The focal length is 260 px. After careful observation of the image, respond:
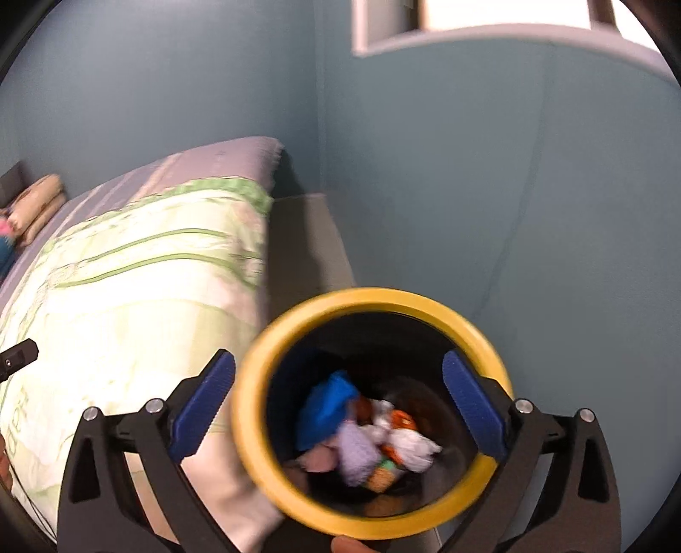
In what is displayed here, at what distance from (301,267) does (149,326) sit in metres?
0.90

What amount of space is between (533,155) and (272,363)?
32.6cm

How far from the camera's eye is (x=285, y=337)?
0.27 metres

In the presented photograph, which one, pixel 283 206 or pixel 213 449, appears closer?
pixel 213 449

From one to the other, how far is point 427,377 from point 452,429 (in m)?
0.08

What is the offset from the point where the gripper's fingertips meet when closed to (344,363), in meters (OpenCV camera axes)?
(0.004, 0.087, 0.229)

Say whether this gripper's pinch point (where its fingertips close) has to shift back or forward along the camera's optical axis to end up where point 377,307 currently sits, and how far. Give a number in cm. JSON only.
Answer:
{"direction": "forward", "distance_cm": 17.8}

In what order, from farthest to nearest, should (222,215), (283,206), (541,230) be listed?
(283,206), (222,215), (541,230)

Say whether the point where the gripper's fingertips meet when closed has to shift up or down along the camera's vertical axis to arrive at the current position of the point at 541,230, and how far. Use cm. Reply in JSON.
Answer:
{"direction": "up", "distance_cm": 7.9}

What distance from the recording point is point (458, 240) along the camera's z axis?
33.3cm

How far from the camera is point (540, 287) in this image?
0.20 m

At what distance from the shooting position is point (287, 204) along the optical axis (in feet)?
5.32

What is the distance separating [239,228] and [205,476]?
46.8 centimetres

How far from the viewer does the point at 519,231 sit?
0.22 meters

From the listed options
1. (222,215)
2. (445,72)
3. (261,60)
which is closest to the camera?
(445,72)

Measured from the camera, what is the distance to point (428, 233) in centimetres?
41.5

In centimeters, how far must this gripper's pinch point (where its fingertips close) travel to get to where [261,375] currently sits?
14.4

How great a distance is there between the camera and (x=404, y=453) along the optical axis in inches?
11.73

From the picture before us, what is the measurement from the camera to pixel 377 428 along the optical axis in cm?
35.2

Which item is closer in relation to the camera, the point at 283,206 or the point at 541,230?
the point at 541,230

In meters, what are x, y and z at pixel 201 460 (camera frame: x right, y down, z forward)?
(-0.145, 0.191, 0.192)

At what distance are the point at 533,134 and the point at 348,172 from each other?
0.82 m

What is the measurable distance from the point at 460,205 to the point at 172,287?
0.43m

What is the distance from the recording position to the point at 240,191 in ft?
2.26

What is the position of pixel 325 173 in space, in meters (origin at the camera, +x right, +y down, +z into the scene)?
(-0.092, -0.628, 1.509)

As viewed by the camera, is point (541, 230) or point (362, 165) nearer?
point (541, 230)

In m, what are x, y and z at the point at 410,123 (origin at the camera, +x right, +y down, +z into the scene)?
(0.123, -0.270, 0.393)
